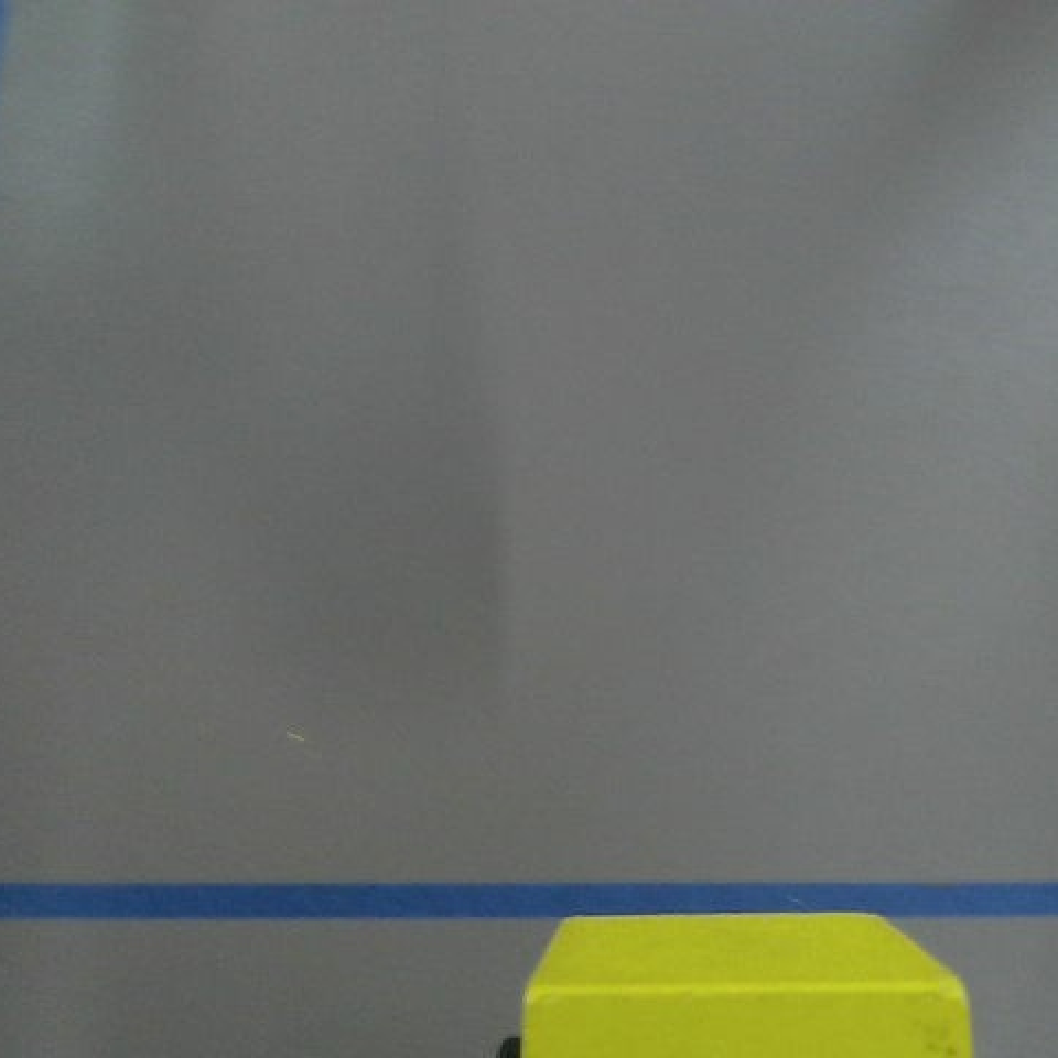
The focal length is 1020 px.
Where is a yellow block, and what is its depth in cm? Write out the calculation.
Pixel: (664, 986)
Edges: (530, 986), (962, 986)
Apparent size = 962 − 530 = 432 px
True size ≈ 5.0 cm
Distance = focal length × true size / apparent size = 1020 × 5.0 / 432 = 11.8 cm
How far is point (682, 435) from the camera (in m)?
0.312
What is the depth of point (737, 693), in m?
0.304
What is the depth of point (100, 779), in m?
0.291
